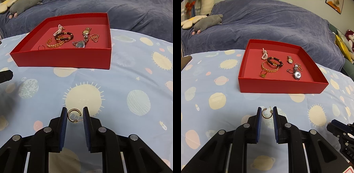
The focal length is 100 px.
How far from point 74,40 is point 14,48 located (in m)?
0.174

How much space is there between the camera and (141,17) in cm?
54.5

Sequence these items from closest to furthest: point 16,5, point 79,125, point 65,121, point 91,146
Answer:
point 91,146
point 65,121
point 79,125
point 16,5

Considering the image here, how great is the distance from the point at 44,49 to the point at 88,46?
0.119 metres

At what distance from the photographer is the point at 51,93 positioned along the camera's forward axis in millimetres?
184

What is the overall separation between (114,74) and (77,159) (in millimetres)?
162

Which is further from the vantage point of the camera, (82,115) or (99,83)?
(99,83)

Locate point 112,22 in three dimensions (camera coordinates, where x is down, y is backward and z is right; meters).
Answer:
(-0.448, -0.620, 0.194)

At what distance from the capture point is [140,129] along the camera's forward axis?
13.5 centimetres

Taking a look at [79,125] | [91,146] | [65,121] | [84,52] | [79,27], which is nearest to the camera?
[91,146]

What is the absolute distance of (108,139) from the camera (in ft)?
0.228

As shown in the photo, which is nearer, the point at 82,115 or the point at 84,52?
the point at 82,115

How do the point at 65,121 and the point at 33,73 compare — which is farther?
the point at 33,73

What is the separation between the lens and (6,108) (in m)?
0.166

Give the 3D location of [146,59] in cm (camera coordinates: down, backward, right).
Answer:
(-6.4, -22.1, 15.1)

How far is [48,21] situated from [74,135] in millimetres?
414

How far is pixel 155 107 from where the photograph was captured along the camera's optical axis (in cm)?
15.2

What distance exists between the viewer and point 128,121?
146 millimetres

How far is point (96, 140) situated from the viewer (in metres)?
0.073

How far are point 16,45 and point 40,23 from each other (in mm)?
135

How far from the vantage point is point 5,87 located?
7.88 inches

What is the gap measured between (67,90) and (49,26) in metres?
0.328

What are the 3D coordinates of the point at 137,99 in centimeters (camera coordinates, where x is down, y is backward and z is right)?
(2.3, -16.5, 8.8)
